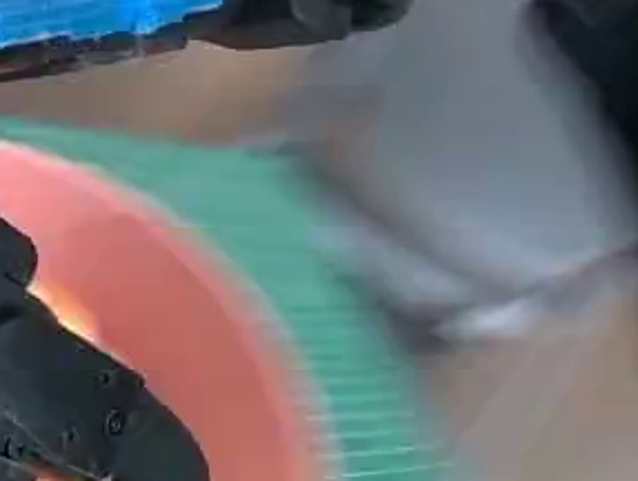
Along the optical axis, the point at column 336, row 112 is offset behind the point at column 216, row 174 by 58 centimetres.
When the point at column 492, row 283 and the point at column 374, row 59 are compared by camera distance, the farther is the point at column 492, row 283.
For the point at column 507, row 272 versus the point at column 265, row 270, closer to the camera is the point at column 265, row 270.
